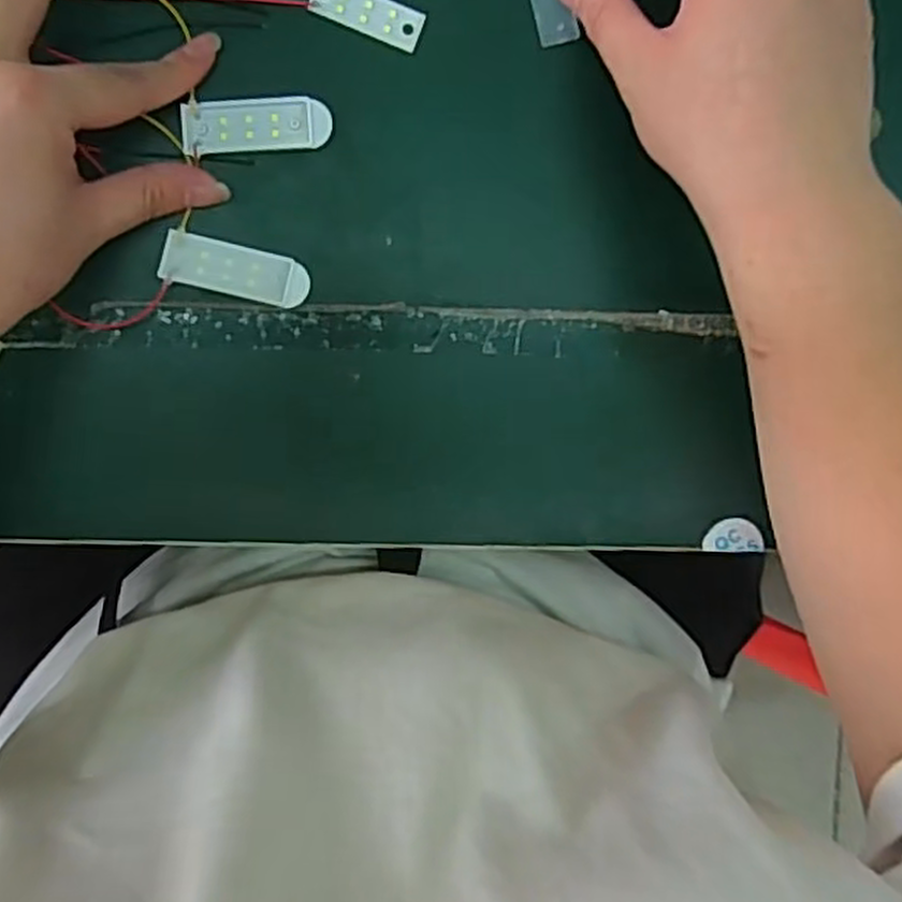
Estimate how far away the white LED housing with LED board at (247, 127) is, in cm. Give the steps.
Edges: (180, 131), (333, 123)
Actual span ≈ 6.1 cm
Span in pixels = √((333 − 180)² + (131 − 123)²) = 153 px
Focal length ≈ 830 px
Depth = focal length × actual span / span in pixels = 830 × 6.1 / 153 = 33.1 cm
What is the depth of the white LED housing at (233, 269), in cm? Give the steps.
Edges: (161, 254), (309, 292)
Actual span ≈ 6.1 cm
Span in pixels = √((309 − 161)² + (292 − 254)²) = 153 px
Depth = focal length × actual span / span in pixels = 830 × 6.1 / 153 = 33.1 cm
